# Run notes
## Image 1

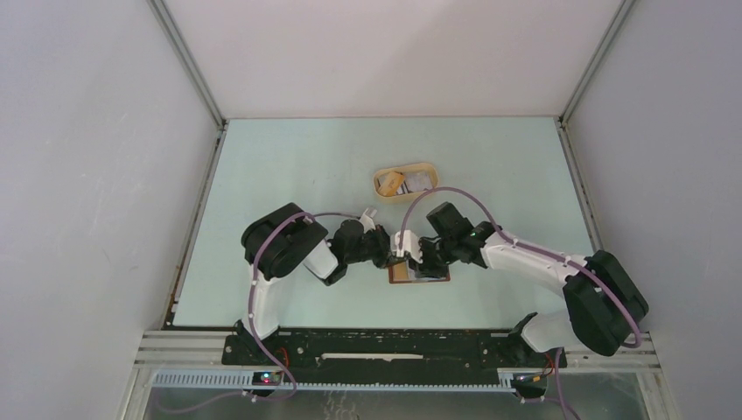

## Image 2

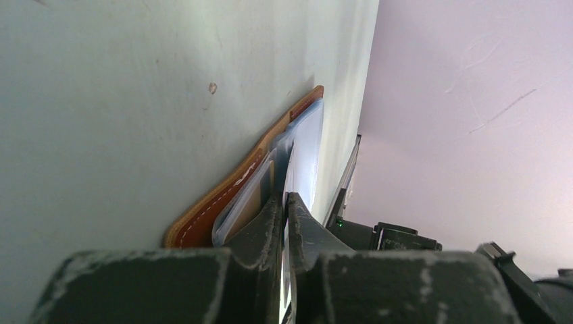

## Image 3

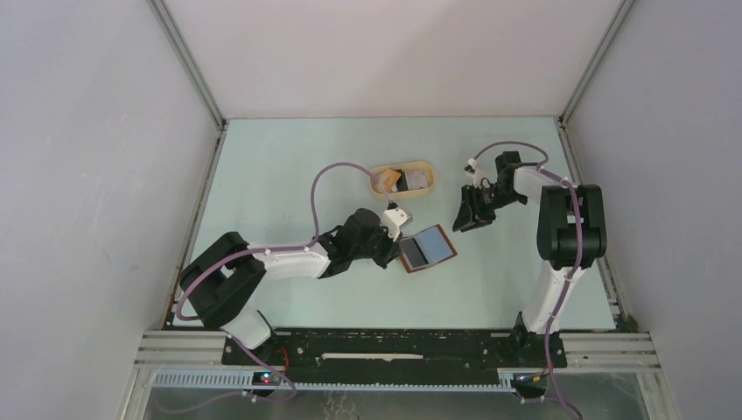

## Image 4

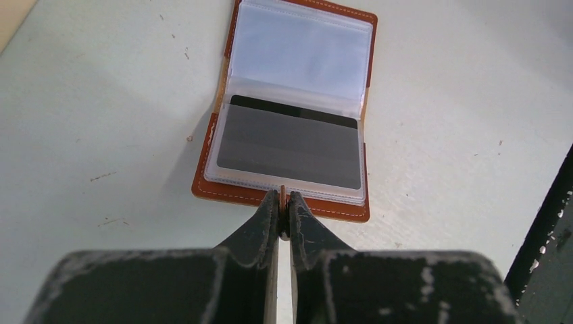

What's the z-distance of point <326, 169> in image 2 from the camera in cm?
~34.6 centimeters

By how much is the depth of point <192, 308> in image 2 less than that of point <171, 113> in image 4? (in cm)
16.1 centimeters

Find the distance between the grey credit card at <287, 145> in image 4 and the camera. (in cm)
~17.6 centimeters

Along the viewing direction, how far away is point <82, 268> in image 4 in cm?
~3.2 centimeters

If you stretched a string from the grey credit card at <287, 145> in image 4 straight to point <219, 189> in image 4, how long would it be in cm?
~4.8 centimeters

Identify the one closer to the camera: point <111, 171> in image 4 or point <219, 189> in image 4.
point <219, 189> in image 4

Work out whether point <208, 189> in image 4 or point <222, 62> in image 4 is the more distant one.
point <222, 62> in image 4

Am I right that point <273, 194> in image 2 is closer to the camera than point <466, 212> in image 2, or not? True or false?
true

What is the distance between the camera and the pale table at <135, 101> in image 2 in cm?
~6.5 centimeters

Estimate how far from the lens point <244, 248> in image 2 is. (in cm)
~7.8 centimeters

